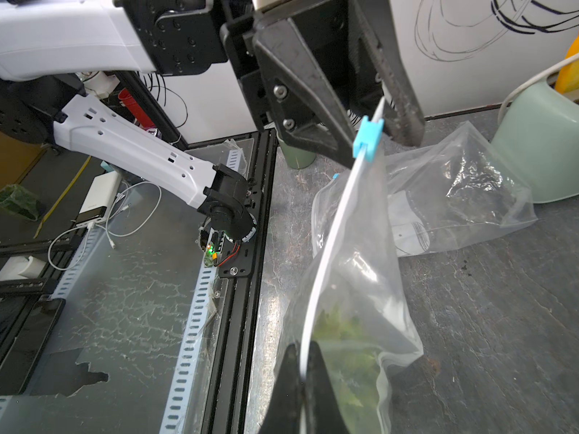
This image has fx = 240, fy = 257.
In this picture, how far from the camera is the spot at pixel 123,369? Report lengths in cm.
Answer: 44.4 cm
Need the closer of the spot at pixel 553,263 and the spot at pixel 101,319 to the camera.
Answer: The spot at pixel 553,263
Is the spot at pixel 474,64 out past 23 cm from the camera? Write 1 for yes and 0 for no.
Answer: 1
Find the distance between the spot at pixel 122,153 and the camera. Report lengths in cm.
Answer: 35.1 cm
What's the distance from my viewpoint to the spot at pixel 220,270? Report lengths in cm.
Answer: 48.7 cm
